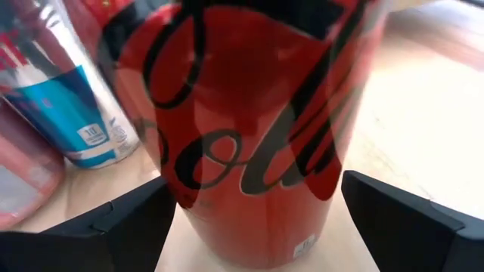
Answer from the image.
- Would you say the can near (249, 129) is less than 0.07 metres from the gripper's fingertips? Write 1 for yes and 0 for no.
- 1
